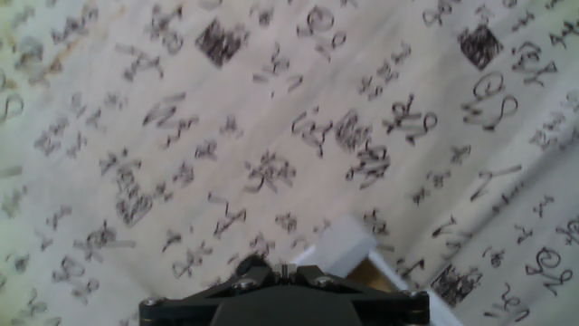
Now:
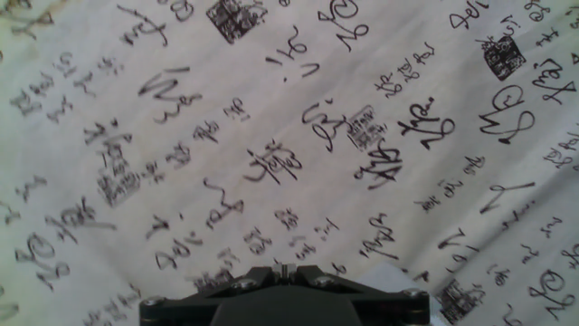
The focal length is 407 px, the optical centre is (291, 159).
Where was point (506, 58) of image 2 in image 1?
[483, 47]
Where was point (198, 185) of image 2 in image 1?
[203, 200]
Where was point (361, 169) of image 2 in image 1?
[351, 170]
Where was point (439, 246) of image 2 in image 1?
[432, 235]
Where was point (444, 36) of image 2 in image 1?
[419, 34]
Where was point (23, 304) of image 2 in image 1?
[63, 317]
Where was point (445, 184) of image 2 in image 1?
[433, 175]
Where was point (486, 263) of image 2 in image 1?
[480, 246]
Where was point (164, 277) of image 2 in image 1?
[181, 284]
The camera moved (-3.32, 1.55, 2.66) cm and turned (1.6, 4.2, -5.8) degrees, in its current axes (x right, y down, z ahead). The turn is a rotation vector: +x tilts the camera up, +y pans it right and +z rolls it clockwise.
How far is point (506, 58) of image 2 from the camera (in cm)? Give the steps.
In image 1: (483, 47)
Lens distortion: small
With the camera's turn undone = (483, 47) rotated by (-1.6, -4.2, 5.8) degrees = (456, 80)
Disparity in x = 456 − 506 = -50 px
Pixels from centre = 456 − 291 = 165 px
Depth = (focal length × move right − pixels from centre × move ahead) / disparity = (407 × (-3.32) − 165 × 2.66) / (-50) = (-1351.24 − 438.9) / (-50) = -1790.14 / (-50) = 35.8 cm
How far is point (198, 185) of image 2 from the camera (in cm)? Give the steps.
In image 1: (203, 200)
Lens distortion: small
With the camera's turn undone = (203, 200) rotated by (-1.6, -4.2, 5.8) degrees = (167, 202)
Disparity in x = 167 − 198 = -31 px
Pixels from centre = 167 − 291 = -124 px
Depth = (focal length × move right − pixels from centre × move ahead) / disparity = (407 × (-3.32) − (-124) × 2.66) / (-31) = (-1351.24 − (-329.84)) / (-31) = -1021.4 / (-31) = 32.9 cm
